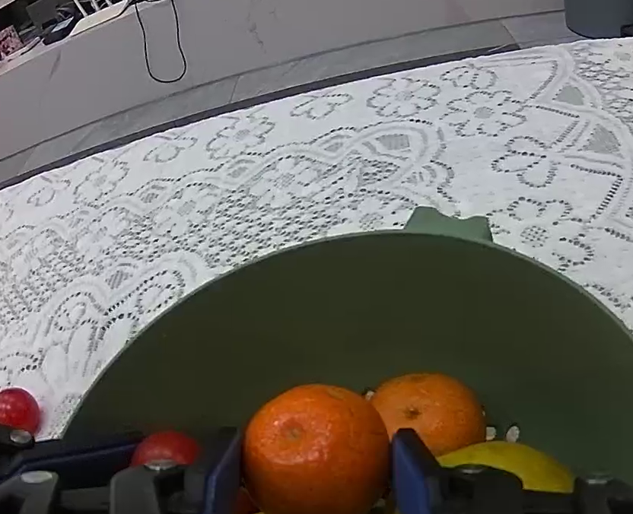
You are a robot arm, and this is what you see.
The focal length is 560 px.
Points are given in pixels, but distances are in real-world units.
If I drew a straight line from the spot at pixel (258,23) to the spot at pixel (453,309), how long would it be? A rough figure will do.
1.6 metres
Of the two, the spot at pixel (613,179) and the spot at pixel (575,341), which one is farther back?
The spot at pixel (613,179)
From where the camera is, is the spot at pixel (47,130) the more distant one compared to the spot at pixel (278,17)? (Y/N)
Y
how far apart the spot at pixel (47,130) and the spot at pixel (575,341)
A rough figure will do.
2.0 metres
